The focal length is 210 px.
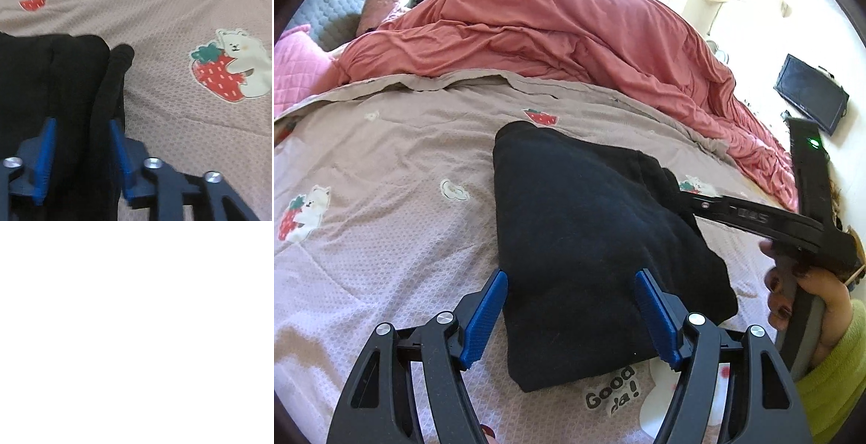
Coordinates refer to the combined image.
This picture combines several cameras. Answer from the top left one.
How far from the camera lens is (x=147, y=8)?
24.0 centimetres

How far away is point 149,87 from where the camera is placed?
19.0 centimetres

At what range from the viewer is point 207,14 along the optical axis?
0.740 feet

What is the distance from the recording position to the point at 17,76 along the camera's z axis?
0.138 metres

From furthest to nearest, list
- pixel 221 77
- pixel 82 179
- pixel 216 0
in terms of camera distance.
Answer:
pixel 216 0 > pixel 221 77 > pixel 82 179

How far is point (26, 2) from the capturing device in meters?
0.259

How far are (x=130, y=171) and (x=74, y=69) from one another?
0.092m

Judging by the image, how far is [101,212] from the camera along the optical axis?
0.109 meters

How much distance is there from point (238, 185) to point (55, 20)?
285 mm

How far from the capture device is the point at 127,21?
23.1 cm

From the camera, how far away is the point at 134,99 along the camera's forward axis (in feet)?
0.606

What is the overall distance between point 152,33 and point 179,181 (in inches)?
7.07

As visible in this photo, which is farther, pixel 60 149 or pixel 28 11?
pixel 28 11

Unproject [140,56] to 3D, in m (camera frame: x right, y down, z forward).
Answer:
(0.006, -0.055, 0.206)

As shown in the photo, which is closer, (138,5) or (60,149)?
(60,149)

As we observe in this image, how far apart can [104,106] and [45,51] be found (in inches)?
2.89

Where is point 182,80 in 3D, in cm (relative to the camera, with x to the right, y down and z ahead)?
(4.4, -2.6, 18.8)
